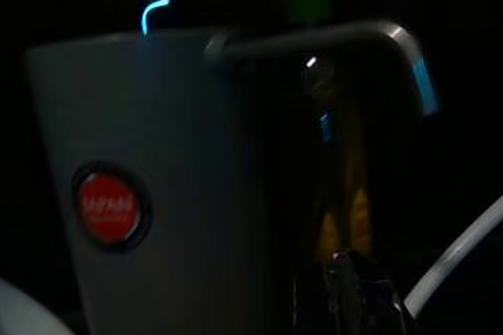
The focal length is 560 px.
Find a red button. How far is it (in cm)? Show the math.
Location: (107, 201)
Endpoints: (109, 175), (109, 243)
Span in pixels = 243 - 175 = 68 px
Physical span ≈ 3.5 cm
Distance from the camera = focal length · physical span / span in pixels = 560 · 3.5 / 68 = 28.8 cm
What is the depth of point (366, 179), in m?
0.360
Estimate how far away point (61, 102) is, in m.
0.270
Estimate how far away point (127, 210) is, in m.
0.276
